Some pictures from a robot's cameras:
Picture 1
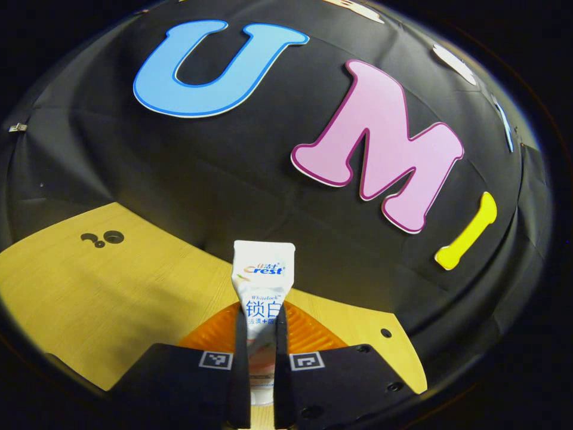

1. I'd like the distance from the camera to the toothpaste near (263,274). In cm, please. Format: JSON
{"estimate_cm": 13.1}
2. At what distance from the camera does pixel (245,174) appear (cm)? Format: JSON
{"estimate_cm": 33.8}
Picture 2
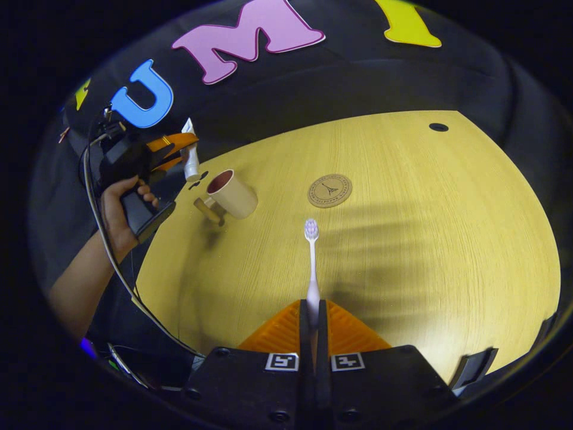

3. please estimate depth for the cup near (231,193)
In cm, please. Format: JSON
{"estimate_cm": 38.1}
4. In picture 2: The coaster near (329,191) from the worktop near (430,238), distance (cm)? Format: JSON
{"estimate_cm": 21.3}
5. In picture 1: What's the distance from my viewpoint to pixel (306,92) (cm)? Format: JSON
{"estimate_cm": 25.8}
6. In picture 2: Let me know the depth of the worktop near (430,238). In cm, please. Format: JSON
{"estimate_cm": 21.7}
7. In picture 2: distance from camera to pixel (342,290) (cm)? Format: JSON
{"estimate_cm": 23.8}
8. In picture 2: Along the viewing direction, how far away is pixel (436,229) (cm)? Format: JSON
{"estimate_cm": 21.9}
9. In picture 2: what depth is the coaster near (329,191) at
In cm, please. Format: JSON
{"estimate_cm": 36.8}
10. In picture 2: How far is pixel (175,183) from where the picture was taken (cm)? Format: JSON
{"estimate_cm": 84.8}
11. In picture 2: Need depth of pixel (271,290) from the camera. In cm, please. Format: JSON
{"estimate_cm": 28.9}
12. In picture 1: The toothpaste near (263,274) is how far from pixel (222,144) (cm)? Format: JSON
{"estimate_cm": 28.0}
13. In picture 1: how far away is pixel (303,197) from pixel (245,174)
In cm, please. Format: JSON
{"estimate_cm": 11.8}
